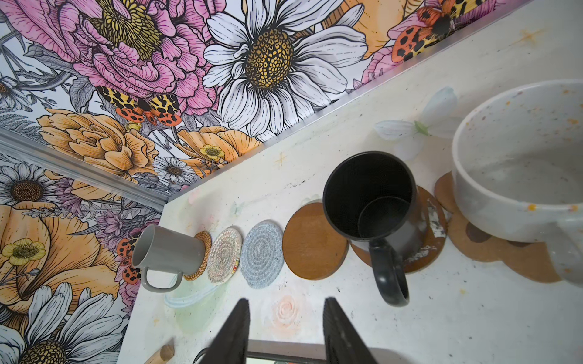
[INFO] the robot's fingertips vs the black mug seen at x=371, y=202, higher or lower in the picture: lower
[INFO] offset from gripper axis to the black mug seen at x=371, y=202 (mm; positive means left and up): (-114, -42)
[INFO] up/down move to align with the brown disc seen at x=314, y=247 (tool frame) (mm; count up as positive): -114
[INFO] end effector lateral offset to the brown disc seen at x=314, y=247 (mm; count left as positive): -45
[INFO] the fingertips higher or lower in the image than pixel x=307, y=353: higher
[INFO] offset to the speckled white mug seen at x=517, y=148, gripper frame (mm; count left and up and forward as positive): (-211, 39, 117)
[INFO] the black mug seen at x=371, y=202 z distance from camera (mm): 264
